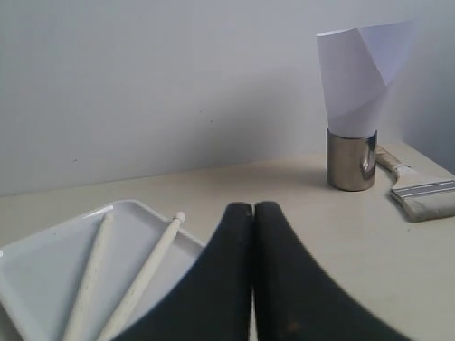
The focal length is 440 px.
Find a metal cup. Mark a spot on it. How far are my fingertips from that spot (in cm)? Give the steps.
Where the fingertips would meet: at (255, 237), depth: about 12.0 cm
Metal cup: at (352, 158), depth: about 60.6 cm
Forward = object depth - fingertip depth = 60.6 - 12.0 = 48.6 cm
Right of the fingertips: about 13.9 cm
Down from the fingertips: about 3.0 cm
Distance = sqrt(forward^2 + right^2 + down^2) = sqrt(48.6^2 + 13.9^2 + 3.0^2) = 50.6 cm
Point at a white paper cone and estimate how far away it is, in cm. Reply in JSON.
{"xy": [359, 79], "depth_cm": 54.0}
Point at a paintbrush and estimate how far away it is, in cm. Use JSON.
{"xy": [427, 193], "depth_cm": 58.3}
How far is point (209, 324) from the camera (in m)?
0.066
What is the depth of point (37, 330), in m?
0.411
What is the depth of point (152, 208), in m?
0.611
